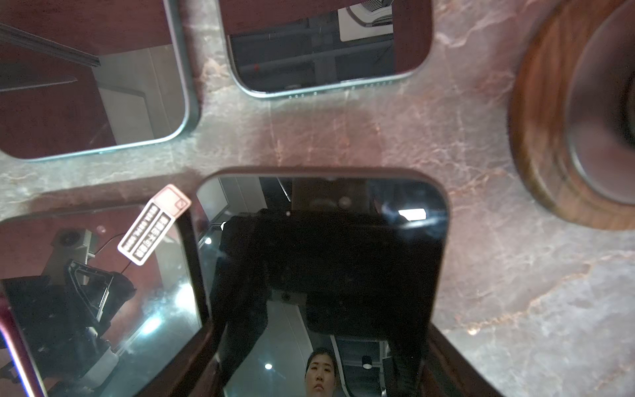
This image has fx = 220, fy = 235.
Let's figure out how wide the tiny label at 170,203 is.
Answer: 1.2 cm
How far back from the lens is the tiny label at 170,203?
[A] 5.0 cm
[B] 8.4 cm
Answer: [B] 8.4 cm
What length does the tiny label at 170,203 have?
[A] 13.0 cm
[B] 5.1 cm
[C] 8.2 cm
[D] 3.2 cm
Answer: [D] 3.2 cm
